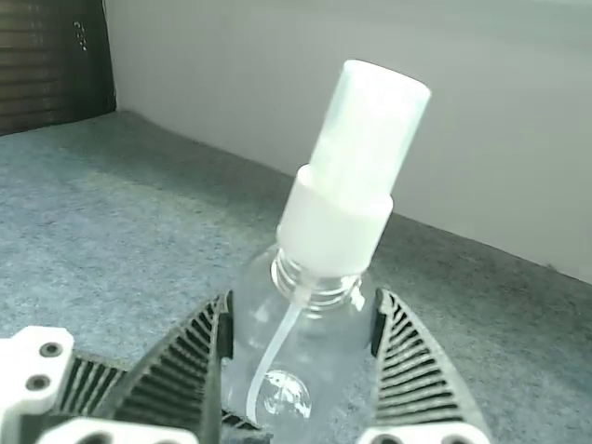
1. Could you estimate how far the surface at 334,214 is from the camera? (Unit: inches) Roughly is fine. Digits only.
4
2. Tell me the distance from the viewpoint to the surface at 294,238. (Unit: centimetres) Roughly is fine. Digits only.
10
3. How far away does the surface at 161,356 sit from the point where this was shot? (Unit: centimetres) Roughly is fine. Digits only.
9
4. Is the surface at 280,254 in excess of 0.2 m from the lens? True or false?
False
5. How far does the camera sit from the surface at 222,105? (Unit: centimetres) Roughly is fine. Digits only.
61
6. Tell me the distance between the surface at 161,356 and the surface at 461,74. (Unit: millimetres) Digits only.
413
